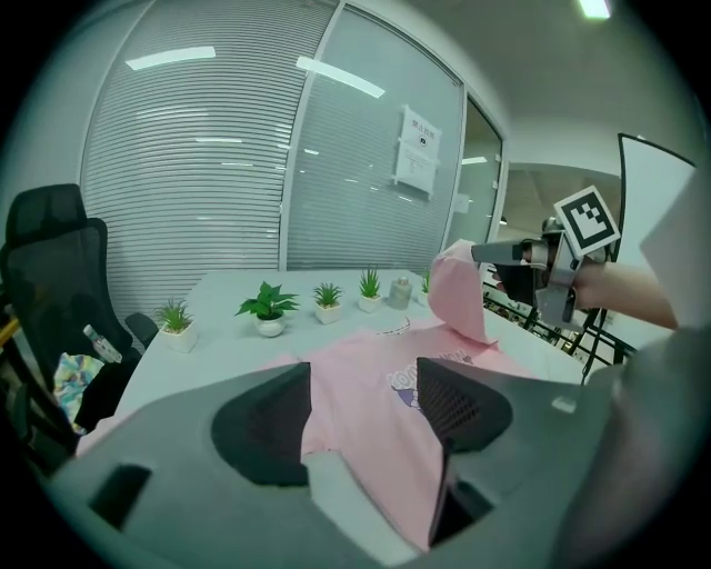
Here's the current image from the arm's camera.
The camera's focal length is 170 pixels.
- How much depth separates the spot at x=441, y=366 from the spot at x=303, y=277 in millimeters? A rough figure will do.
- 571 mm
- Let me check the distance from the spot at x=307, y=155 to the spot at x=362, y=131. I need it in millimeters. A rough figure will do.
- 310 mm
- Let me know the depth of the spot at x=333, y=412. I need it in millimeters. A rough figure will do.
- 185 mm
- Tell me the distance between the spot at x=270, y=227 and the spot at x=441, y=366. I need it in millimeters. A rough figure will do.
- 765 mm
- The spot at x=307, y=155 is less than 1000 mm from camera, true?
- Yes
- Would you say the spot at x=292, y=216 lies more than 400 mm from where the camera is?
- Yes
